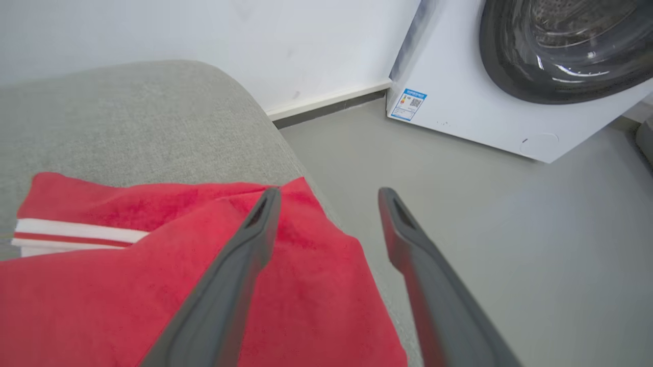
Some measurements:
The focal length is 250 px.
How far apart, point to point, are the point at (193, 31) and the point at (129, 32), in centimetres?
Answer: 9.6 centimetres
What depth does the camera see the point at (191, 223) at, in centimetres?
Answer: 14.3 centimetres
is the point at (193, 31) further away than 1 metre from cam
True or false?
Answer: false
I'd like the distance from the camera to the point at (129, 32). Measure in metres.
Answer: 0.379 metres
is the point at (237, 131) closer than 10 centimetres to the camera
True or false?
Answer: false
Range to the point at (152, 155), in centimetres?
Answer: 20.4 centimetres
